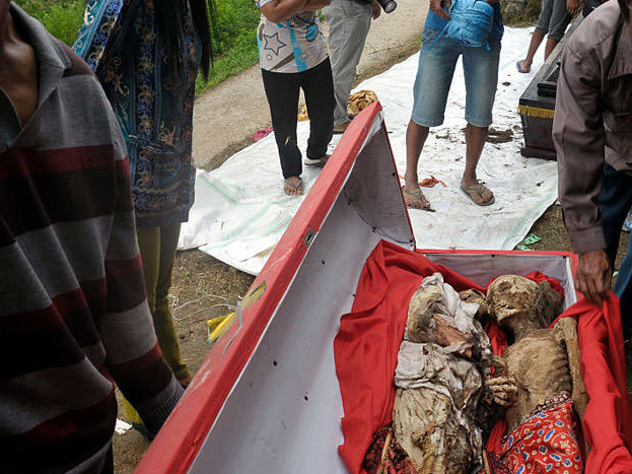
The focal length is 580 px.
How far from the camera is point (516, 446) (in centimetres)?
221

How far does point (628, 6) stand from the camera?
2.13 m

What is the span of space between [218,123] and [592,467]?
535cm

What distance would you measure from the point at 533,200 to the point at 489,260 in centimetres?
167

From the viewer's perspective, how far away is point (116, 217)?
1204mm

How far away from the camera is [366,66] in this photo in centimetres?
767

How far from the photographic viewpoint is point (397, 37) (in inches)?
339

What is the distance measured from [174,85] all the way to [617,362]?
2066 millimetres

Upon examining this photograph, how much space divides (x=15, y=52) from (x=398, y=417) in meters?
1.82

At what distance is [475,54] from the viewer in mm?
4136

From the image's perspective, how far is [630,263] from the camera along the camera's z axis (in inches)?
118

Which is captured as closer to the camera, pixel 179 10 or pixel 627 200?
pixel 179 10

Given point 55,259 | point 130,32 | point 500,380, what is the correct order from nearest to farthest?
1. point 55,259
2. point 130,32
3. point 500,380

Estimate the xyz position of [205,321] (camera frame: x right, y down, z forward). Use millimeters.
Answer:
(-723, 549, 3810)

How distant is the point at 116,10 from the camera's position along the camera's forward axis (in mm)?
1986

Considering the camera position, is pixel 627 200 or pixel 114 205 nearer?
pixel 114 205

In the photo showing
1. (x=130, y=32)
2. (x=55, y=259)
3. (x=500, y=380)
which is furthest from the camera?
(x=500, y=380)

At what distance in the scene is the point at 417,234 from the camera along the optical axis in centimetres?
436

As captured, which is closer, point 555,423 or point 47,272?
point 47,272

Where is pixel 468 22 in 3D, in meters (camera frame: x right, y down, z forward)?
(1.00, -1.42, 3.87)

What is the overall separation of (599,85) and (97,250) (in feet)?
7.10

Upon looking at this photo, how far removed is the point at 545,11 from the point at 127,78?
18.3 ft

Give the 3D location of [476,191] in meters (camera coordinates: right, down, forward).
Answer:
(1.25, -0.36, 4.61)
